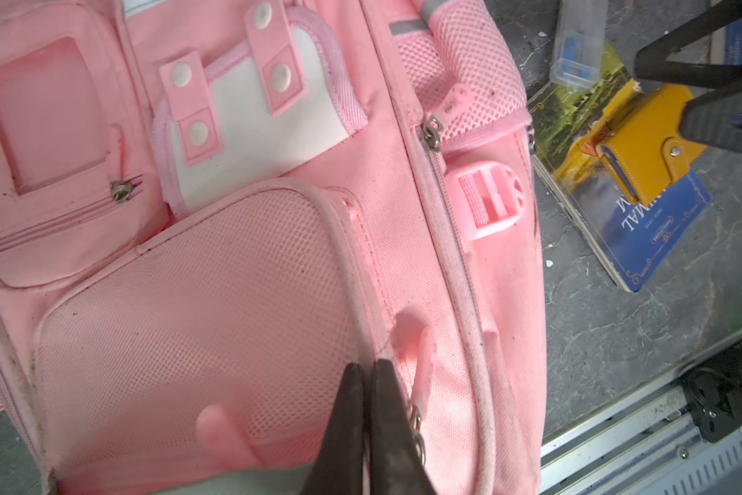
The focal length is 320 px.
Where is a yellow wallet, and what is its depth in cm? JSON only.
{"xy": [644, 152], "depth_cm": 32.0}
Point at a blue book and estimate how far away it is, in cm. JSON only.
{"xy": [631, 234], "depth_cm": 32.6}
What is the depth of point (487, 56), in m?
0.173
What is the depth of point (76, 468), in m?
0.151
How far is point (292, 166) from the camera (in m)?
0.161
